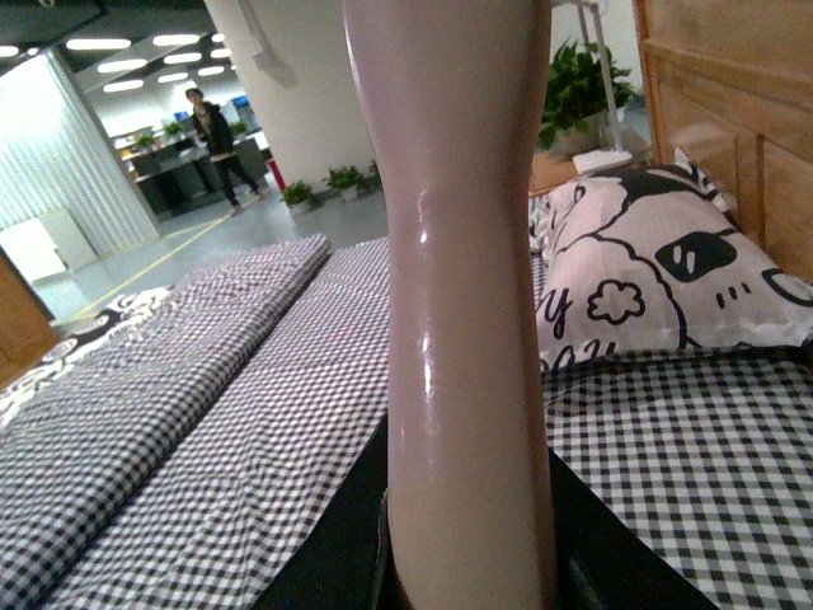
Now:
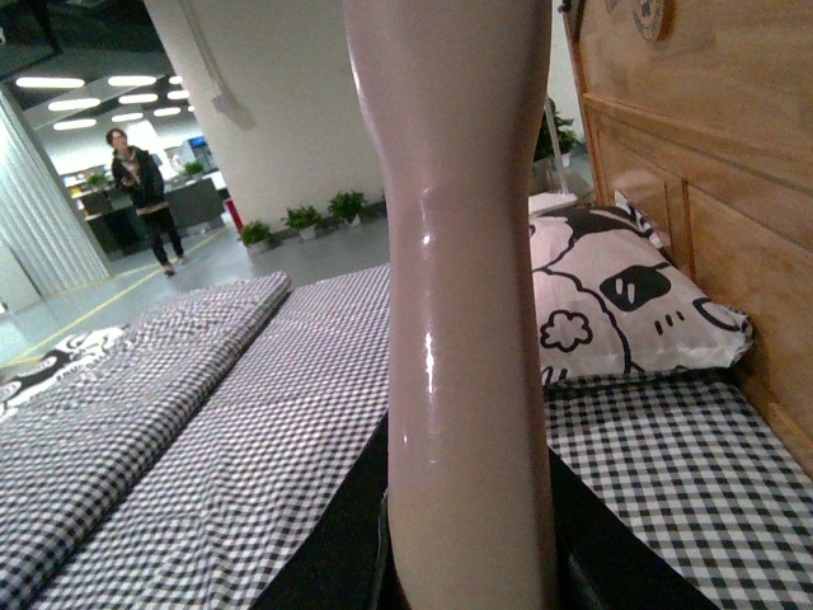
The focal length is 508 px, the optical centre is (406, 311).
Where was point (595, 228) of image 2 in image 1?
[651, 189]
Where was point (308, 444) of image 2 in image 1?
[344, 409]
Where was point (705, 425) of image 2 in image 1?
[768, 407]
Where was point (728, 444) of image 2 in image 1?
[794, 429]
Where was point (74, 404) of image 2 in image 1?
[122, 363]
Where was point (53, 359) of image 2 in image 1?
[106, 317]
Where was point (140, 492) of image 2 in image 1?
[183, 451]
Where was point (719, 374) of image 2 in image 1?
[787, 352]
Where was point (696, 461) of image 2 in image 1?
[756, 447]
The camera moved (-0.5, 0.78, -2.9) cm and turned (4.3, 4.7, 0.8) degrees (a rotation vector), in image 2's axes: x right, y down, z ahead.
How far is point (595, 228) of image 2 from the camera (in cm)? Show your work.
Match in image 1: (651, 189)
Lens distortion: small
Corrected for the turn = (651, 189) rotated by (-4.3, -4.7, -0.8) degrees = (597, 229)
Parallax in x = 597 − 595 = 2 px, too small to triangulate
Estimated depth ≈ 82.6 cm
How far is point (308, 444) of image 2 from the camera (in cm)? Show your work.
Match in image 1: (344, 409)
Lens distortion: small
Corrected for the turn = (344, 409) rotated by (-4.3, -4.7, -0.8) degrees = (301, 452)
Parallax in y = 452 − 444 = 8 px, too small to triangulate
Estimated depth ≈ 87.2 cm
